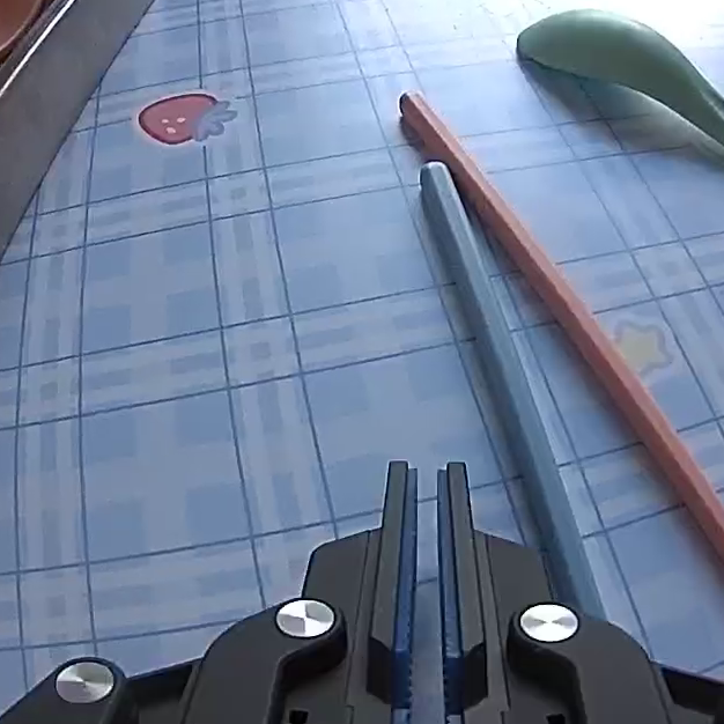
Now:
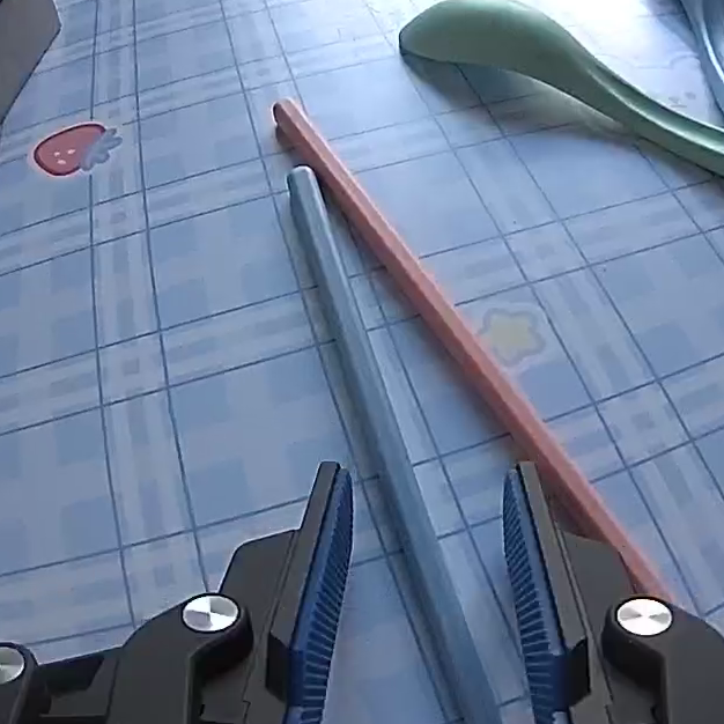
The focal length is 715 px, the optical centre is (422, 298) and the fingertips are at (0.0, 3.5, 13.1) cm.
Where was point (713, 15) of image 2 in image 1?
out of view
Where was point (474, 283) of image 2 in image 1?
[606, 294]
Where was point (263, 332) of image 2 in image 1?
[400, 325]
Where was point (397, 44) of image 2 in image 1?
[515, 48]
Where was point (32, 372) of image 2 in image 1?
[147, 347]
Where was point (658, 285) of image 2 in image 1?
out of view
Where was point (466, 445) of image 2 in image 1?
[602, 451]
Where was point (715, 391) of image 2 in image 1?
out of view
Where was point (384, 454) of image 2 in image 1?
[531, 454]
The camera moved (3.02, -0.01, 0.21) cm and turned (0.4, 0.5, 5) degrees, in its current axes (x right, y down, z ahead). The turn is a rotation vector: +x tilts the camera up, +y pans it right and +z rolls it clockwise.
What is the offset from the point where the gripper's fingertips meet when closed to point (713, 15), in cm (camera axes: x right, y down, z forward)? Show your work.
Match in image 1: out of view, so can't triangulate
Depth ≈ 23.1 cm
Right of the camera ≈ 10.6 cm
Down from the camera ≈ -10.3 cm
From the fingertips = (right, down, depth) - fingertips = (10.6, -10.3, 23.1) - (0.0, 3.5, 13.1) = (10.6, -13.8, 10.0) cm
Between the fingers? no
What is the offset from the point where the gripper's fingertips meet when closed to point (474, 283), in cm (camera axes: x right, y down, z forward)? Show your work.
Match in image 1: (606, 294)
Lens distortion: small
Corrected for the turn = (606, 294) rotated by (-0.4, -0.5, -5) degrees = (599, 283)
Shift in x = 599 - 474 = 125 px
Pixels from centre = 599 - 422 = 177 px
Depth = (focal length · move right - pixels from centre · move ahead) / shift = (715 · 3.02 - 177 · 0.21) / 125 = (2159.3 - 37.17) / 125 = 2122.13 / 125 = 17.0 cm
Right of the camera = (x - centre x) · depth / focal length = (474 - 422) · 17.0 / 715 = 1.2 cm
Down from the camera = (y - centre y) · depth / focal length = (283 - 298) · 17.0 / 715 = -0.4 cm
From the fingertips = (right, down, depth) - fingertips = (1.2, -0.4, 17.0) - (0.0, 3.5, 13.1) = (1.2, -3.9, 3.9) cm
Between the fingers? no
